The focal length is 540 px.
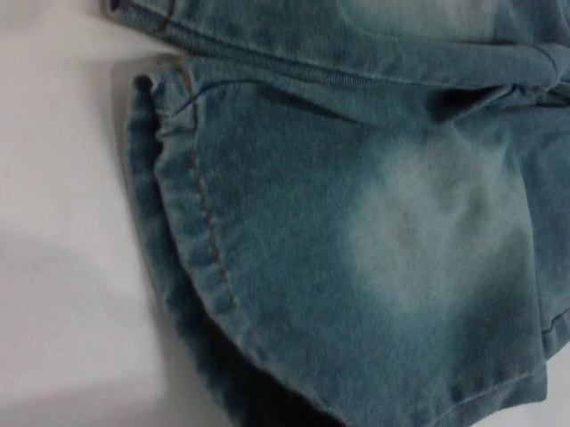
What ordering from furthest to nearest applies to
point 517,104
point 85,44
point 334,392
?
point 517,104 → point 334,392 → point 85,44

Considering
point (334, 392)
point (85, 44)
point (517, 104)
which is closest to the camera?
point (85, 44)

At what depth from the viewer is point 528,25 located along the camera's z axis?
39.3 cm

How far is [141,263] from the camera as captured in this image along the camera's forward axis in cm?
17.6

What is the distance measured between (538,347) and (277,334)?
0.586ft

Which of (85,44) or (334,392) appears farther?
(334,392)

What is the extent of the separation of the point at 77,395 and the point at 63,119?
81mm

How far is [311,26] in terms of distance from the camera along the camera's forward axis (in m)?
0.208

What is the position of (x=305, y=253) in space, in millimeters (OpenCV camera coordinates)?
(11, 15, 220)

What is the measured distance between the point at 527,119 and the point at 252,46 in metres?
0.215

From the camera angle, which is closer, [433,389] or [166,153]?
[166,153]

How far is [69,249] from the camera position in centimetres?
16.0

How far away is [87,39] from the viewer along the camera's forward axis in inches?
6.63

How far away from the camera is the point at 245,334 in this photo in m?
0.197

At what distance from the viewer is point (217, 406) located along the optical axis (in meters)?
0.191

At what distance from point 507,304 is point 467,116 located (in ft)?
0.351

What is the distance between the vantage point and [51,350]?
15.6 centimetres

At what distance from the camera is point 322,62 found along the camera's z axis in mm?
211

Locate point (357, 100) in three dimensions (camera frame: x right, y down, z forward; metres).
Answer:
(0.033, -0.049, 0.232)

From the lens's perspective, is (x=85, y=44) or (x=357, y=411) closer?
(x=85, y=44)

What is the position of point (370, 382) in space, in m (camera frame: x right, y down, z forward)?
(0.040, 0.074, 0.241)

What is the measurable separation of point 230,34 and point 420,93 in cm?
11.3

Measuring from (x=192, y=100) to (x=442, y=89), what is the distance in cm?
14.8
